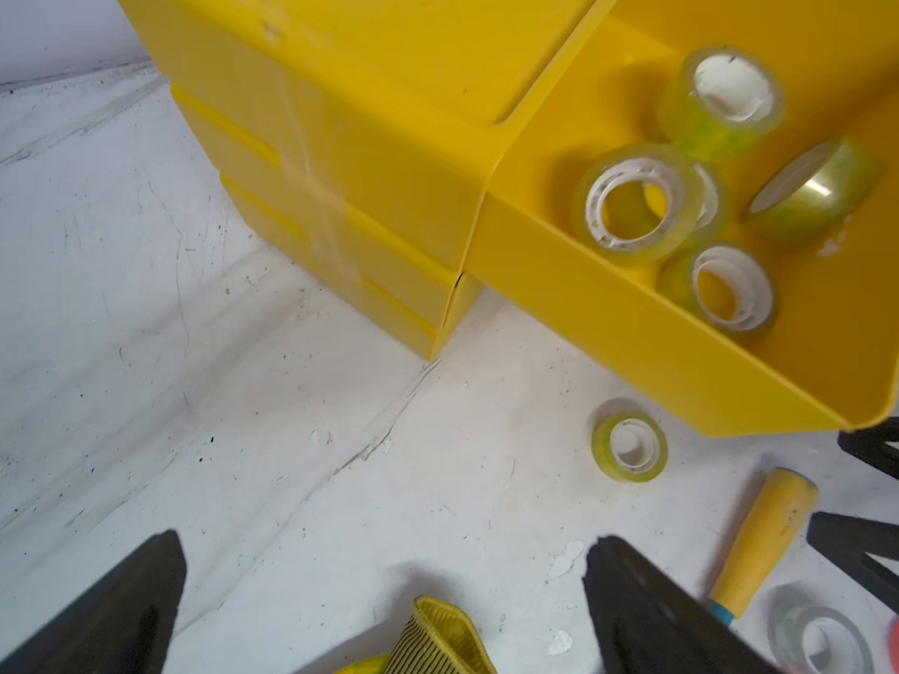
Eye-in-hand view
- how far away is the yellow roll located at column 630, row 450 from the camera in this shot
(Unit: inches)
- 12.4 in, roughly.
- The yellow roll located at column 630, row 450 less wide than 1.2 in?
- No
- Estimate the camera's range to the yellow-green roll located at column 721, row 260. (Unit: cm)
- Close to 18.7 cm.
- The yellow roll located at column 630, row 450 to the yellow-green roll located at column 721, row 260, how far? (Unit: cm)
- Around 17.6 cm, point to point.
